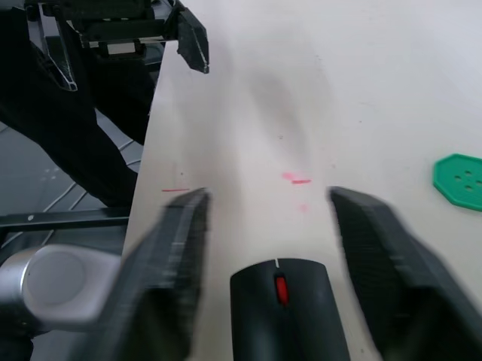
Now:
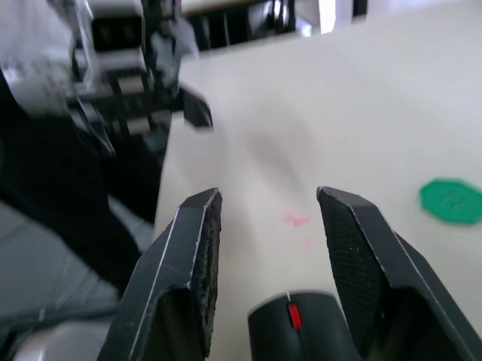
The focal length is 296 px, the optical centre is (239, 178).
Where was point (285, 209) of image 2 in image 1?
[284, 166]
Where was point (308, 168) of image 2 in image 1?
[316, 122]
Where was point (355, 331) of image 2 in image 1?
on the gripper
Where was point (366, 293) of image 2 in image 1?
on the gripper
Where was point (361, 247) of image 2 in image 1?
on the gripper
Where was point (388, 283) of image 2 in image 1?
on the gripper
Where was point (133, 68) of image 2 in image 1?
out of view
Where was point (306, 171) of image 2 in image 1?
[313, 125]
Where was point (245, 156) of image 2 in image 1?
[248, 97]
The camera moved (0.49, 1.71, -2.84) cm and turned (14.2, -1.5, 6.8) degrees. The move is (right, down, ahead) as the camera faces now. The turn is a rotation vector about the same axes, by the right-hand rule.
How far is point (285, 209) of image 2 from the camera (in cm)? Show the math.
Same point in image 1: (284, 166)
Lens distortion: small
With the camera's turn undone = (284, 166) rotated by (-14.2, 1.5, -6.8) degrees = (296, 234)
Disparity in y = 234 − 209 = 25 px
Pixels from centre = 234 − 178 = 56 px
Depth = (focal length × move down − pixels from centre × move ahead) / disparity = (296 × 1.71 − 56 × (-2.84)) / 25 = (506.16 − (-159.04)) / 25 = 665.2 / 25 = 26.6 cm
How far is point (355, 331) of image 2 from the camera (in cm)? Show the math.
Same point in image 1: it moves with the camera, so can't triangulate
Depth ≈ 7.1 cm
